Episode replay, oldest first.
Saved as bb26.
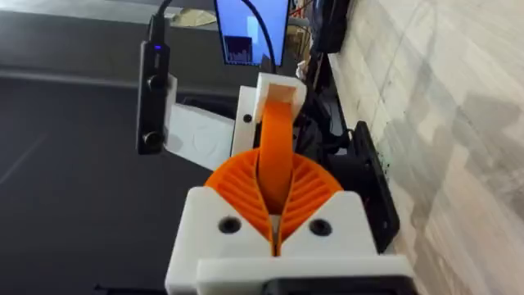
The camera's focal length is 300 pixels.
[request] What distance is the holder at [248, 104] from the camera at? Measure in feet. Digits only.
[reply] 0.9
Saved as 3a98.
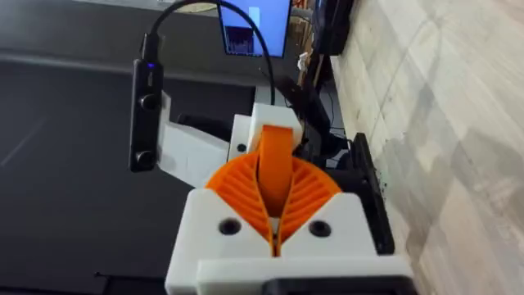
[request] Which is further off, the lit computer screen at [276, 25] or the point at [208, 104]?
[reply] point at [208, 104]
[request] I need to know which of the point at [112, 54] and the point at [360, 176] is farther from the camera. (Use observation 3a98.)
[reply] point at [112, 54]
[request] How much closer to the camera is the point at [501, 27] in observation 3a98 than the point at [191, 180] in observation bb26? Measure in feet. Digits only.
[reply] 7.3
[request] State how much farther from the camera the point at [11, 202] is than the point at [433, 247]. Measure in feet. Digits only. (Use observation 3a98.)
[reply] 5.8
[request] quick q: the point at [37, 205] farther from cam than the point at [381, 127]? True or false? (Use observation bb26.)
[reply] true
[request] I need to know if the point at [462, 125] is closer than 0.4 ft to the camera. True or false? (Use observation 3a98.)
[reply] false
